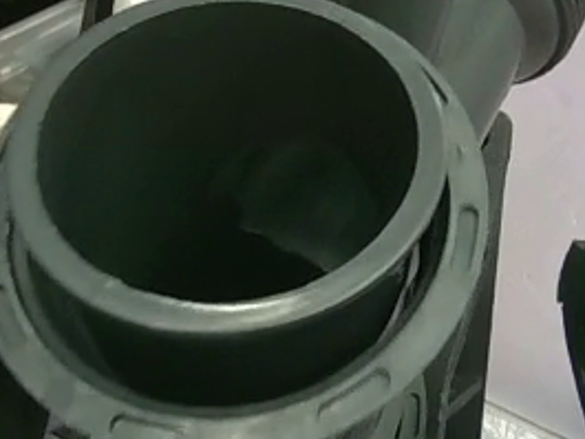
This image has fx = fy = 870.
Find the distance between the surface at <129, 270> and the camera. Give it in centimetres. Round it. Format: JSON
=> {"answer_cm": 15}
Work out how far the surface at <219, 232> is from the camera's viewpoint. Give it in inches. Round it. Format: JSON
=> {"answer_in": 6}
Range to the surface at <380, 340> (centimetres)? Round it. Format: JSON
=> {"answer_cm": 11}
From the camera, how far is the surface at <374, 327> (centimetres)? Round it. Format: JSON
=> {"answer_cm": 11}
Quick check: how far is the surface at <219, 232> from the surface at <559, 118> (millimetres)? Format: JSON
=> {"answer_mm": 641}
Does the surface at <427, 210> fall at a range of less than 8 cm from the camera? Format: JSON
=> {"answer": false}
